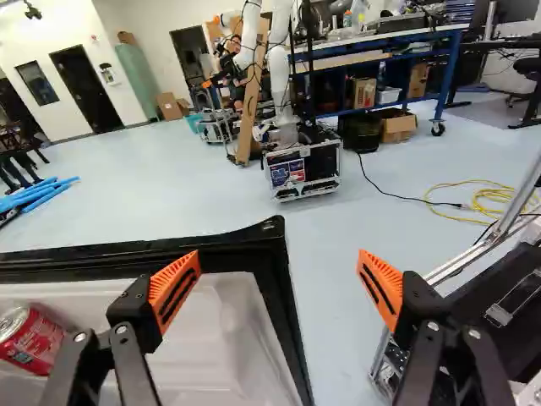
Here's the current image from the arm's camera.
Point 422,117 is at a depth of 2.8 meters.
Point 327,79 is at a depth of 2.1 meters.
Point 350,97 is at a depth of 2.1 meters.
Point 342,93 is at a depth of 2.1 meters.
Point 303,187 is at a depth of 1.5 meters.
